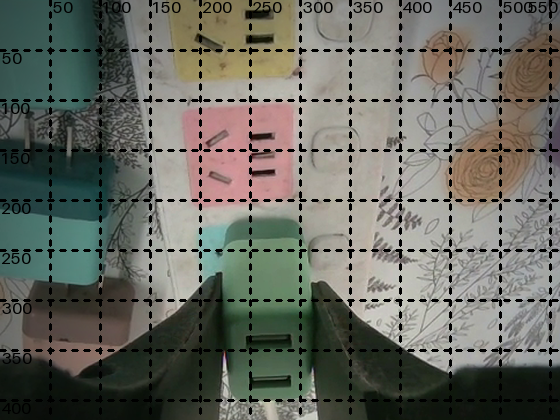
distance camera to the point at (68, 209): 14.9 cm
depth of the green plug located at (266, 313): 12.2 cm
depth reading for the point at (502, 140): 19.5 cm
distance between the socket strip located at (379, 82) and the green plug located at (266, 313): 7.7 cm
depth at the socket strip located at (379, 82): 14.0 cm
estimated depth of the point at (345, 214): 16.3 cm
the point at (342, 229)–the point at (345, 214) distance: 0.6 cm
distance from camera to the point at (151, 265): 19.9 cm
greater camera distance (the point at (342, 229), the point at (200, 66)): the point at (342, 229)
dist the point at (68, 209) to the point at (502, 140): 17.4 cm
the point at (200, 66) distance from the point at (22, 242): 8.7 cm
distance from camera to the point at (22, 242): 15.3 cm
